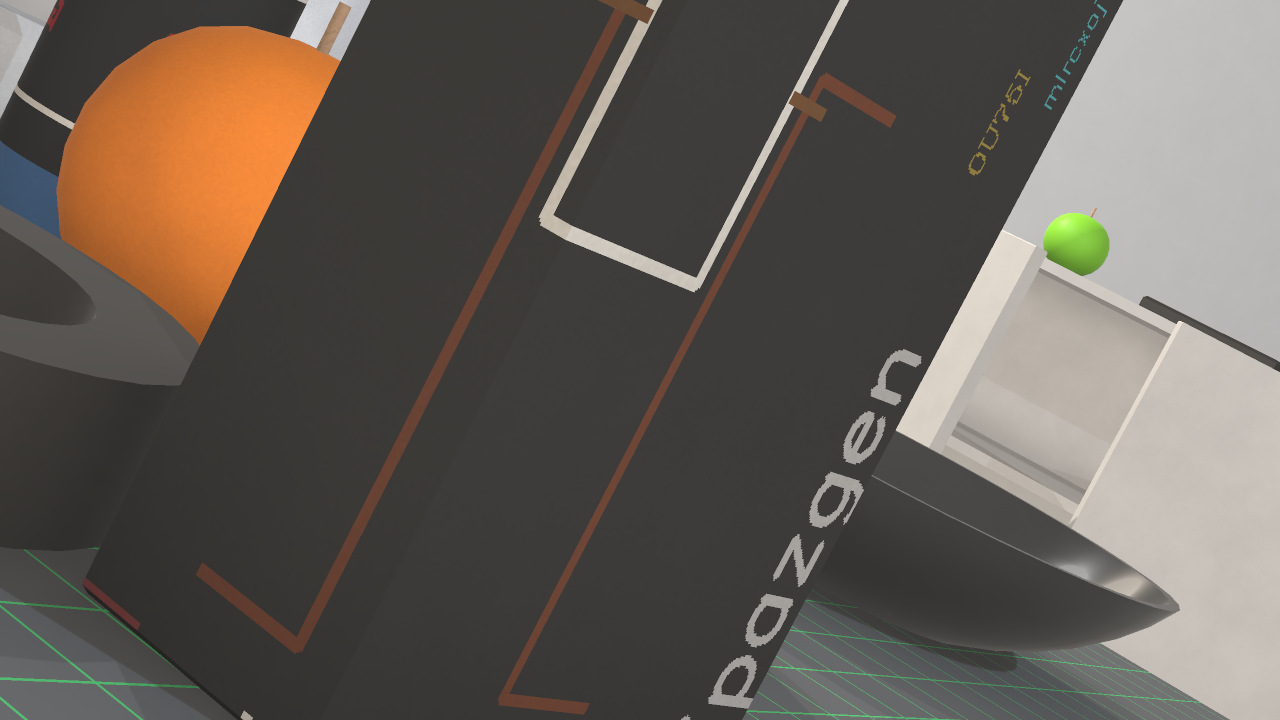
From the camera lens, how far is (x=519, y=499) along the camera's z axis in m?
0.27

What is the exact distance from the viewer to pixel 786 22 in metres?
0.26

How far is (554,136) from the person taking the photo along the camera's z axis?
0.835 feet

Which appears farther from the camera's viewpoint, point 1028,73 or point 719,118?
point 1028,73

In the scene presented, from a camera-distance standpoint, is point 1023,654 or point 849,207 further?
point 1023,654

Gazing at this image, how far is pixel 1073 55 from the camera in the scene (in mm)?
315

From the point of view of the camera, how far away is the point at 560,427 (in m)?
0.27

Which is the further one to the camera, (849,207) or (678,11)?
(849,207)

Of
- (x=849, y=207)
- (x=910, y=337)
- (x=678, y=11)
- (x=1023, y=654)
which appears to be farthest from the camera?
(x=1023, y=654)

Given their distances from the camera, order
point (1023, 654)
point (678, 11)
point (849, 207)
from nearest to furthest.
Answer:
point (678, 11)
point (849, 207)
point (1023, 654)

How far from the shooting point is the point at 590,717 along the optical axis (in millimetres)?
299

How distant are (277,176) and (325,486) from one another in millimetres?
155

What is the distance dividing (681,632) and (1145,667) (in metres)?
1.62

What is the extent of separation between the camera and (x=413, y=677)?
26.6 cm

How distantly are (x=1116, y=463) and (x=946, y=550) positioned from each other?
4.450ft

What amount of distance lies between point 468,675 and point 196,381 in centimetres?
4.8

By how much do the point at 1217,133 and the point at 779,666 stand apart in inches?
169.34

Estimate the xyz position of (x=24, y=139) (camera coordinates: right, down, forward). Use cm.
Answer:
(-13.0, -4.7, 48.5)

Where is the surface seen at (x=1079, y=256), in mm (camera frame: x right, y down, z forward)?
(417, -98, 2178)

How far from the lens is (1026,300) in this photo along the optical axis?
2288 mm

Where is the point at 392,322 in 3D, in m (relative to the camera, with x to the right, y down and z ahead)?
(-0.028, -0.004, 0.262)

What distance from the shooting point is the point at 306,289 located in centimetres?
27.0

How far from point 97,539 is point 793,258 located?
0.10m
